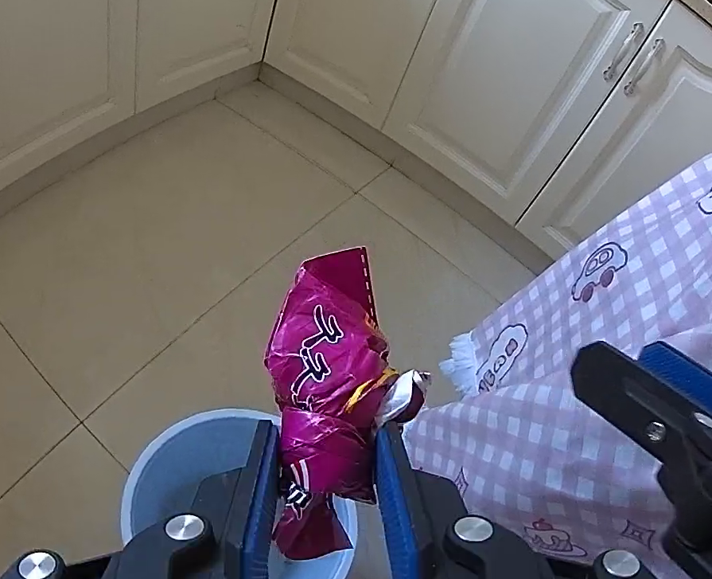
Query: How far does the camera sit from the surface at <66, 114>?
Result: Around 82 cm
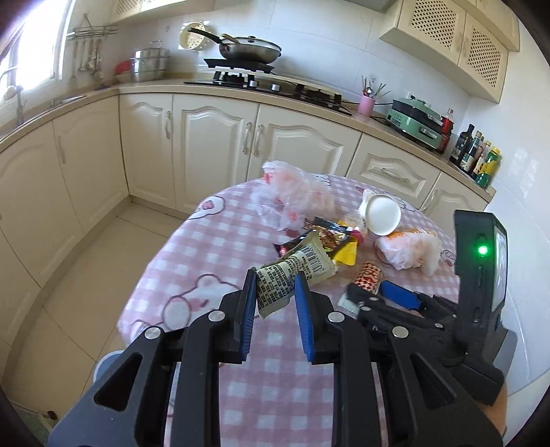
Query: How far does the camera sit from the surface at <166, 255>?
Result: Around 20 cm
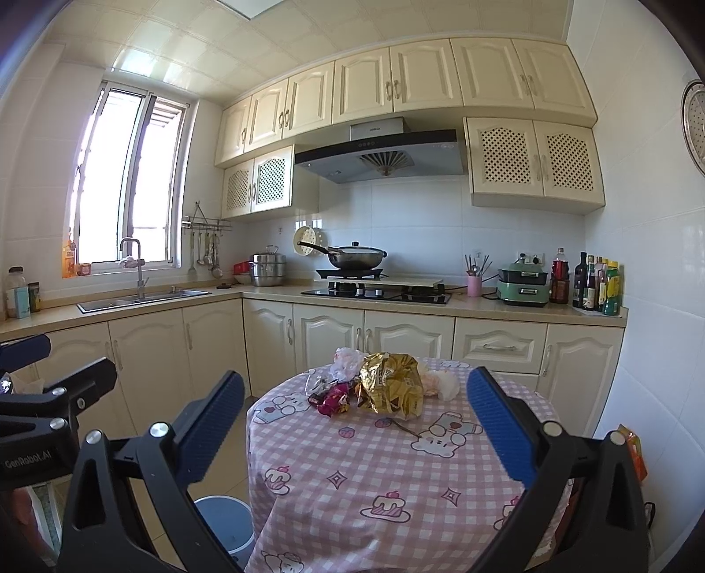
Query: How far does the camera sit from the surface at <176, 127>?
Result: Around 154 cm
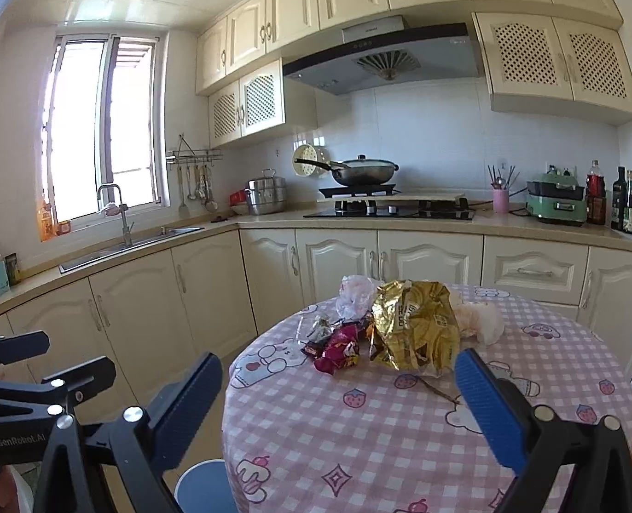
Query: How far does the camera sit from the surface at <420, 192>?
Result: Around 143 cm
